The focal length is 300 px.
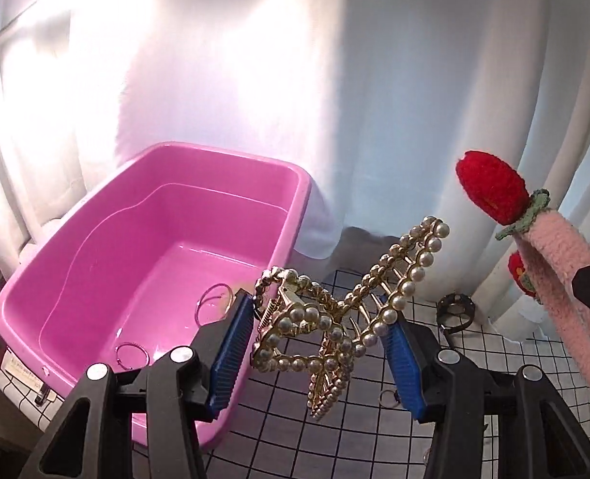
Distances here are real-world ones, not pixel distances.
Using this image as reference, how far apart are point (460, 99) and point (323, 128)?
18.0 cm

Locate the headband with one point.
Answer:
[571,287]

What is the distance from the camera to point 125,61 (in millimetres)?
325

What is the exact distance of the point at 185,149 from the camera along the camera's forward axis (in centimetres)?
40.3

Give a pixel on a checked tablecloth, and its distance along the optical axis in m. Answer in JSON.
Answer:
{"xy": [315, 456], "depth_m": 0.288}

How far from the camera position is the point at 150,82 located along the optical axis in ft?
1.050

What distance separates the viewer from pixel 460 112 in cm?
30.4

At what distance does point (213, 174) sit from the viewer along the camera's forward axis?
16.57 inches

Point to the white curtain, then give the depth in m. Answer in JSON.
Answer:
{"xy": [412, 69], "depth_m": 0.308}

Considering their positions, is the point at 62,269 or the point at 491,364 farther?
the point at 491,364

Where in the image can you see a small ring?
(388, 396)

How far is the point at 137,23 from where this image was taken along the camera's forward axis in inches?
10.49

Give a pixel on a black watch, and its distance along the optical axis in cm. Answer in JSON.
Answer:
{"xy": [455, 310], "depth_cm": 45.0}

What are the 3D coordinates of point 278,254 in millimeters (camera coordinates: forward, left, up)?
(266, 15, -14)

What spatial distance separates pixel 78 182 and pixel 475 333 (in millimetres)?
841

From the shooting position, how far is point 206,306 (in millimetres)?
425

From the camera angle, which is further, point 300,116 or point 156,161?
point 156,161

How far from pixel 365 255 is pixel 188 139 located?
349mm

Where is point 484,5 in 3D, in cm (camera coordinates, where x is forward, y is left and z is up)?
(21.3, -21.9, 27.5)

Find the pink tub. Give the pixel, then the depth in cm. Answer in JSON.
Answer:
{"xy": [160, 287], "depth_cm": 43.5}

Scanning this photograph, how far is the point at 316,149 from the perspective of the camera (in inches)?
13.78

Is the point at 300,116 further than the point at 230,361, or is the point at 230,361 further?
the point at 300,116

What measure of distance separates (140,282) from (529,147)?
0.610m
